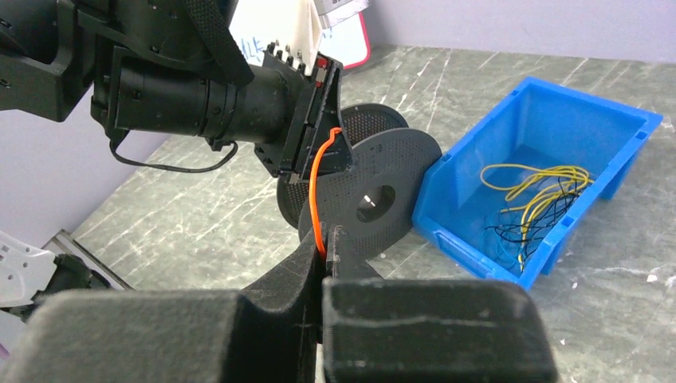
Please state where the dark grey two-disc spool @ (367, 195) is relative to the camera as three numbers (x, y, z) in centimetres, using axes x forward, y right, z up.
(41.4, 2.7, -0.7)
